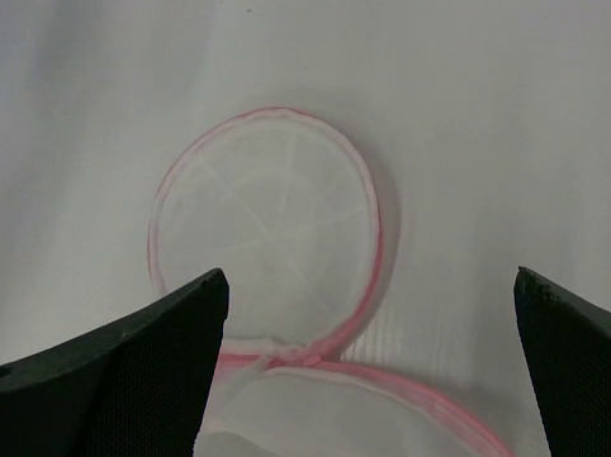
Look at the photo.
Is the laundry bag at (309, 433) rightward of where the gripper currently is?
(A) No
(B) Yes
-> A
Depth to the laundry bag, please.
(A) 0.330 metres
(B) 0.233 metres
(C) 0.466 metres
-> B
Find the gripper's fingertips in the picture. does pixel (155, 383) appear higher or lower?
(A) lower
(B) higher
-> A
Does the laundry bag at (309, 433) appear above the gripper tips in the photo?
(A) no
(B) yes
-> A
